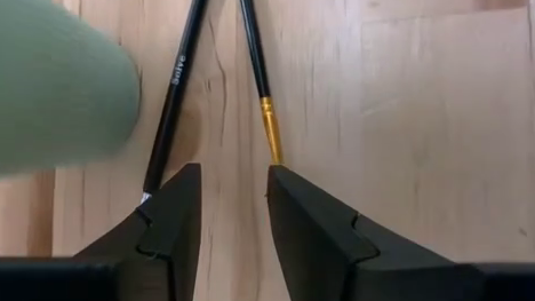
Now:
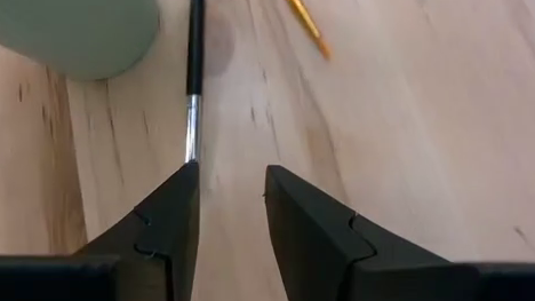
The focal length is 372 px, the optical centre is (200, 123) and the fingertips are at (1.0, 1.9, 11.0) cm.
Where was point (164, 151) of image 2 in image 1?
[119, 209]
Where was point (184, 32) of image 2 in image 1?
[157, 123]
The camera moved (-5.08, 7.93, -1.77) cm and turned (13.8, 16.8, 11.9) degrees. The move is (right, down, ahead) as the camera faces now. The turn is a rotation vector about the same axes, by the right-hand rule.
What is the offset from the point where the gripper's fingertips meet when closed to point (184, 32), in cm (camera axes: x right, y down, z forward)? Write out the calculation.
Match in image 1: (157, 123)
Lens distortion: small
Corrected for the turn = (157, 123) rotated by (-13.8, -16.8, -11.9) degrees = (47, 241)
Shift in y = 241 - 32 = 209 px
Pixels from centre = 241 - 123 = 118 px
Depth = (focal length * move down - pixels from centre * move ahead) / shift = (372 * 7.93 - 118 * (-1.77)) / 209 = (2949.96 - (-208.86)) / 209 = 3158.82 / 209 = 15.1 cm
Right of the camera = (x - centre x) * depth / focal length = (184 - 200) * 15.1 / 372 = -0.6 cm
Down from the camera = (y - centre y) * depth / focal length = (32 - 123) * 15.1 / 372 = -3.7 cm
Offset = (right, down, depth) - fingertips = (-0.6, -3.7, 15.1) - (1.0, 1.9, 11.0) = (-1.6, -5.6, 4.1) cm
Would closing now pinch that exact spot? no
